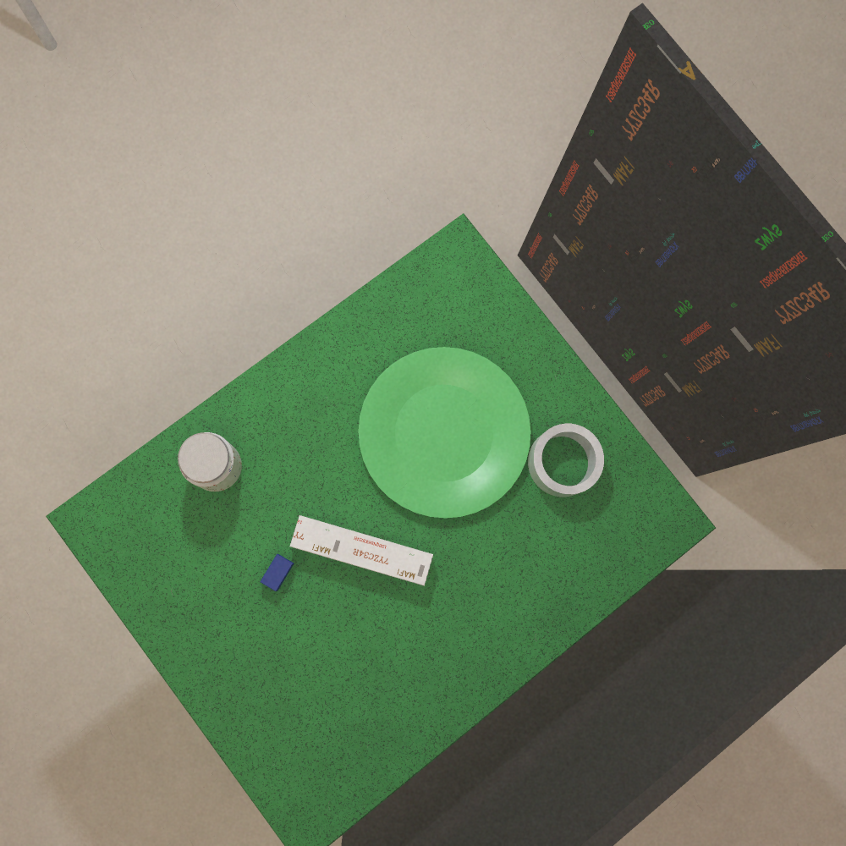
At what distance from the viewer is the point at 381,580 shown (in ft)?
4.350

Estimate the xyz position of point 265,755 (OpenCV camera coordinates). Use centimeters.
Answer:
(-21.3, 44.9, 128.2)

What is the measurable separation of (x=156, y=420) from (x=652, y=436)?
1.046 metres

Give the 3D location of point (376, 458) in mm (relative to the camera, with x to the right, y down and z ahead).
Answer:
(-66, 51, 1337)

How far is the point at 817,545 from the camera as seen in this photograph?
2005 millimetres

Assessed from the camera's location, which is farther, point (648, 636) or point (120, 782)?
point (120, 782)

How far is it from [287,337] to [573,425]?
0.869m

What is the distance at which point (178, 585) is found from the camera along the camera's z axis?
51.57 inches

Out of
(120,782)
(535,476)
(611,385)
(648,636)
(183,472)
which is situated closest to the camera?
(183,472)

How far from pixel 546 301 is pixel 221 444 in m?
1.017

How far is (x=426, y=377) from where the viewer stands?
1.365 metres

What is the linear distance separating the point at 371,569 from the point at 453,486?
6.56 inches

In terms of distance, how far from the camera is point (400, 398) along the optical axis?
136.0 centimetres

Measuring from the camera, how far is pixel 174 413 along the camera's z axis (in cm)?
197.5

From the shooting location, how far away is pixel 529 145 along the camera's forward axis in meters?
2.109

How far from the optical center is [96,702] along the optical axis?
1.878 m

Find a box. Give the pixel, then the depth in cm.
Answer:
(361, 550), 129.4 cm

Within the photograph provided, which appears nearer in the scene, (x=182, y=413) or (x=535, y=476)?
(x=535, y=476)
